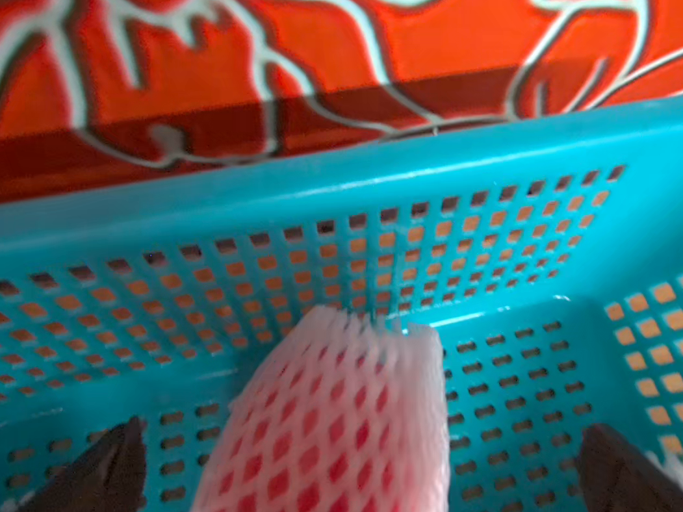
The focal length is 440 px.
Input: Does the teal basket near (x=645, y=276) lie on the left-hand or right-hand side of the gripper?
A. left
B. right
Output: B. right
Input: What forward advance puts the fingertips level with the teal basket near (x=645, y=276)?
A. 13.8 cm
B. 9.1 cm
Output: B. 9.1 cm
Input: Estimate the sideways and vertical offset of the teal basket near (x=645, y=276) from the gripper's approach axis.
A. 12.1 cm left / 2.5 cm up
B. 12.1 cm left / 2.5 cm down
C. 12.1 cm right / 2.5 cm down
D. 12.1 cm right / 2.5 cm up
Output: C. 12.1 cm right / 2.5 cm down
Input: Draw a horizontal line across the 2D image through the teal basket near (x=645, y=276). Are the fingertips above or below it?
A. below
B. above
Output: A. below
